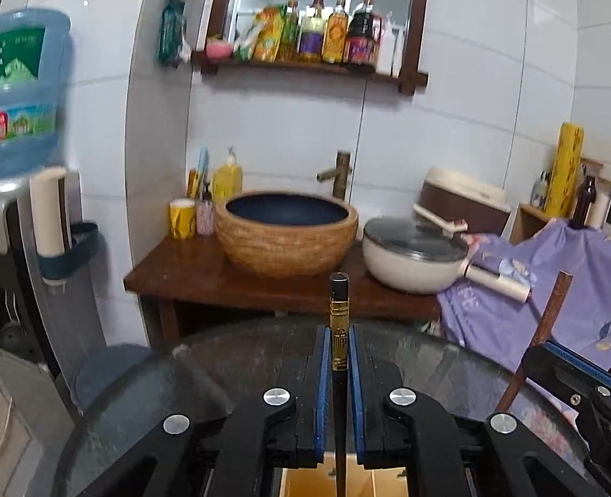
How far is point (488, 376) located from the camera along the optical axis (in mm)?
502

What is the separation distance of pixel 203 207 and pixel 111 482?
99.4 centimetres

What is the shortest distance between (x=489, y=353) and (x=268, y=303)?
0.539 meters

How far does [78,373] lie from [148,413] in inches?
21.20

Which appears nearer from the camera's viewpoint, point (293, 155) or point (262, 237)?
point (262, 237)

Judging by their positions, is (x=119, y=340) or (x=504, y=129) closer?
(x=119, y=340)

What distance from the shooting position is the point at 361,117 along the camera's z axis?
1.013 m

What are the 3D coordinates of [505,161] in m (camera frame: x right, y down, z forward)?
(0.755, -0.337, 1.040)

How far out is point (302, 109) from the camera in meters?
1.010

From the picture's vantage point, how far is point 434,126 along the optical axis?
1010 millimetres

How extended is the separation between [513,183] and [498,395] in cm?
93.7

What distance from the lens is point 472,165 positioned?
3.461 ft

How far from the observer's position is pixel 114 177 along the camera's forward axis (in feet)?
2.286

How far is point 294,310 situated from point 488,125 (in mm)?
948

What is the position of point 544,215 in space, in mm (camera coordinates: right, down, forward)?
(863, -122, 948)

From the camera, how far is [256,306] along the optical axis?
28.76 inches

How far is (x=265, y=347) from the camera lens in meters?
0.567

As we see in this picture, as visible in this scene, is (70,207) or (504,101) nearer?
(70,207)

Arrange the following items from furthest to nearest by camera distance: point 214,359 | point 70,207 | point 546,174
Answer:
point 546,174 → point 70,207 → point 214,359

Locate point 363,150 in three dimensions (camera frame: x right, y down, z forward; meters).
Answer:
(0.190, -0.332, 1.055)

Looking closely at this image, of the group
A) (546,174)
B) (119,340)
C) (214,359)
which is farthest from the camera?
(546,174)

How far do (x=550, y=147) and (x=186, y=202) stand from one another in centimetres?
139.5

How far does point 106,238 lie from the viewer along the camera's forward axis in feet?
2.482
